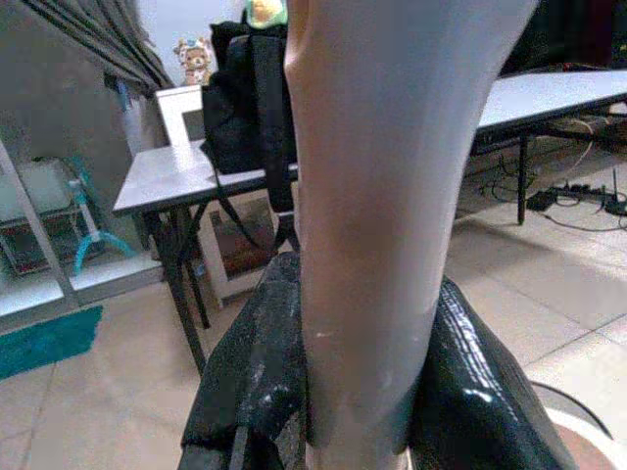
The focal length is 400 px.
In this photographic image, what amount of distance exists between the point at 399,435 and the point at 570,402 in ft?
2.459

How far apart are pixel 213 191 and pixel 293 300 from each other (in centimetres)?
64.2

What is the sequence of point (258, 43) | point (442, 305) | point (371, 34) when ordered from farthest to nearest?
point (258, 43), point (442, 305), point (371, 34)

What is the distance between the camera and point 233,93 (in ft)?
2.215

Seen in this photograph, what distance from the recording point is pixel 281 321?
64 millimetres

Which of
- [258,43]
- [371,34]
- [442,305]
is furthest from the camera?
[258,43]

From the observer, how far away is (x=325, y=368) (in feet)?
0.202

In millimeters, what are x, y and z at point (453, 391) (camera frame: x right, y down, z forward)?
(19, 22, 55)

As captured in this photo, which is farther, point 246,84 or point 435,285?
point 246,84

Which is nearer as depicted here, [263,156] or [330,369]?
[330,369]

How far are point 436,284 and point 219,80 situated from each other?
0.704m

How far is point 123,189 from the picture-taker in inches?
30.46

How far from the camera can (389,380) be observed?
0.197ft

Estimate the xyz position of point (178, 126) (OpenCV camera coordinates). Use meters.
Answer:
(-0.410, -0.325, 1.198)

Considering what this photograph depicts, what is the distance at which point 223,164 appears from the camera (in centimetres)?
72.5

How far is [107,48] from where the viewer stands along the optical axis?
1351 mm

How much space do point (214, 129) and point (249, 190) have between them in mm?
128

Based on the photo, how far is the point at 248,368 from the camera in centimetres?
5.7

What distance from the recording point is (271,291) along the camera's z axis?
7.0 cm

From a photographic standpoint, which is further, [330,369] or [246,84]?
[246,84]

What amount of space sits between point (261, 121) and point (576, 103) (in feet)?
2.345

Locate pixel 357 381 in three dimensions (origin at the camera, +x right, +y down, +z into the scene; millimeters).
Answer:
(6, 22, 60)

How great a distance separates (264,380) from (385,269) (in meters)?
0.023
